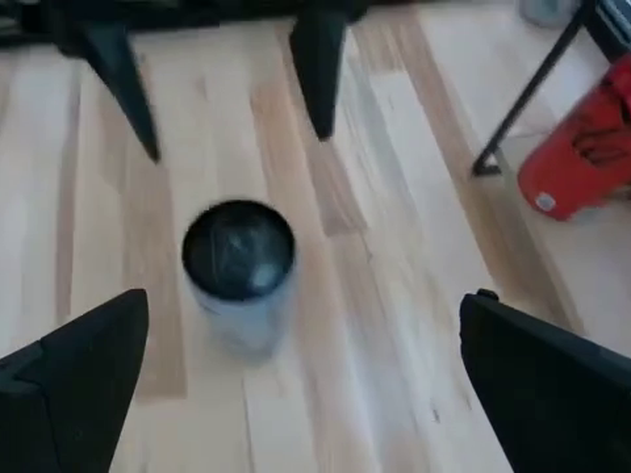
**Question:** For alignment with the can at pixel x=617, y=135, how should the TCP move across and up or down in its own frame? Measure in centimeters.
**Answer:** Move the gripper 19.5 centimeters to the right and 2.7 centimeters up.

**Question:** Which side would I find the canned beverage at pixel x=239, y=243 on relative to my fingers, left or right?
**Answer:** Confirmed: left.

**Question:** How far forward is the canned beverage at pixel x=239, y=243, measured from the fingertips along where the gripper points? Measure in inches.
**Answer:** Roughly 3.7 inches ahead of the tips.

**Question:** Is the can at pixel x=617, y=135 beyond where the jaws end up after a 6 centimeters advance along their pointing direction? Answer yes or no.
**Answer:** Yes.

